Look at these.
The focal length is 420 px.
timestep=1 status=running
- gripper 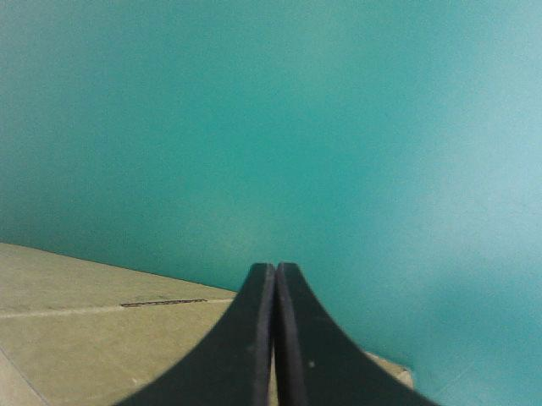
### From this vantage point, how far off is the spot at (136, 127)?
about 15.4 in

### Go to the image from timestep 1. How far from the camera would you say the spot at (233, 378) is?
about 2.6 in

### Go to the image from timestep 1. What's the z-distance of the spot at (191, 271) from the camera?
about 13.1 in

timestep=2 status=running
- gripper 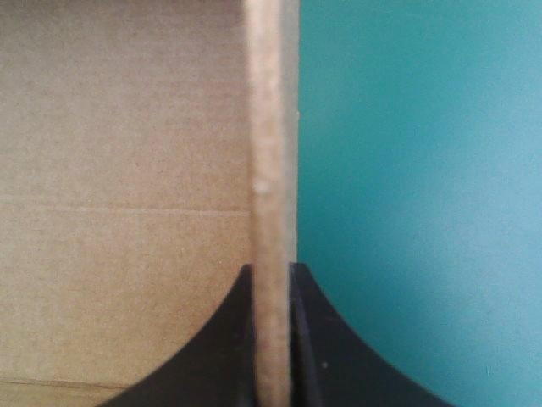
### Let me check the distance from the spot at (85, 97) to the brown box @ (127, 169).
about 1.2 in

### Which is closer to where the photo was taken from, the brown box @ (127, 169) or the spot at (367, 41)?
the brown box @ (127, 169)

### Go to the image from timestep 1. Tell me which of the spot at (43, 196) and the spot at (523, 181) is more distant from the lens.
the spot at (43, 196)

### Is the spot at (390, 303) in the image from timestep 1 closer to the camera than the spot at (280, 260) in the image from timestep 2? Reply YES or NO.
NO

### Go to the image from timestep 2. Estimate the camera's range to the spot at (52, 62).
about 6.2 in

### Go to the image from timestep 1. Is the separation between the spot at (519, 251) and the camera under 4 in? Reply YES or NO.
NO

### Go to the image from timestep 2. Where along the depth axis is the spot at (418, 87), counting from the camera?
about 17.4 in

